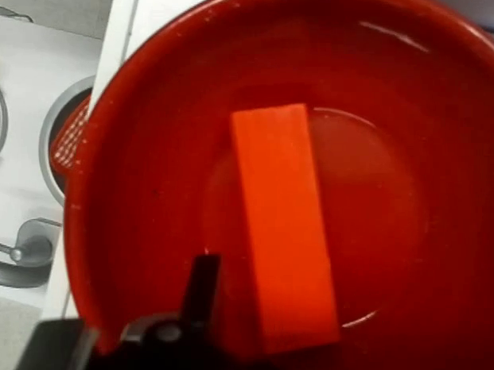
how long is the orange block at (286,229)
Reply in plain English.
Looks like 9.0 centimetres.
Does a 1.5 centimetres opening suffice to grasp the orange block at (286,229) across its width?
No
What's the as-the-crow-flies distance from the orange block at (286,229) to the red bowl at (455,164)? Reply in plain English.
Straight line: 6.4 centimetres.
